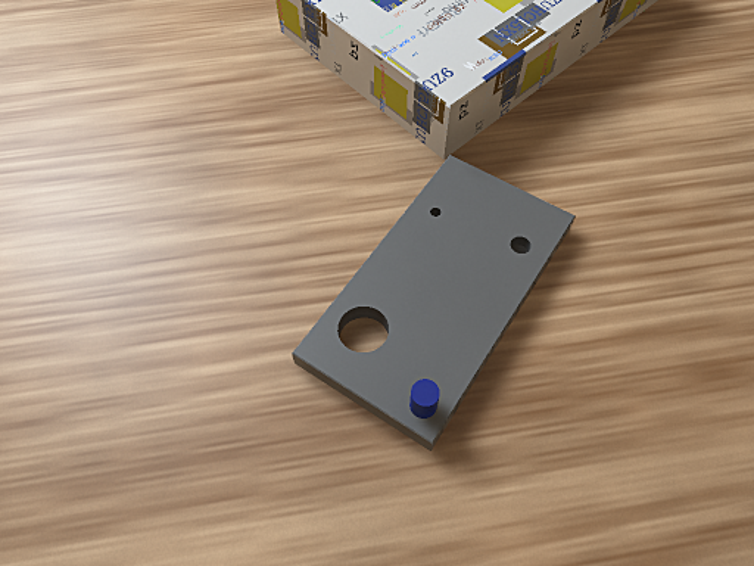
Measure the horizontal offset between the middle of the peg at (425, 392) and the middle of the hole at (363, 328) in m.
about 0.04m
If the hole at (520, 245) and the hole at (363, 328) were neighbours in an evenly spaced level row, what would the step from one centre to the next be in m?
about 0.08m
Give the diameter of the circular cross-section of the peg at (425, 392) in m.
about 0.01m
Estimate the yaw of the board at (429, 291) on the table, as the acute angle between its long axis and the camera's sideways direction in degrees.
about 56°
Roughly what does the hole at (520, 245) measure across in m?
about 0.01m
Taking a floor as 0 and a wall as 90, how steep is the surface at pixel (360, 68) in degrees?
about 90°
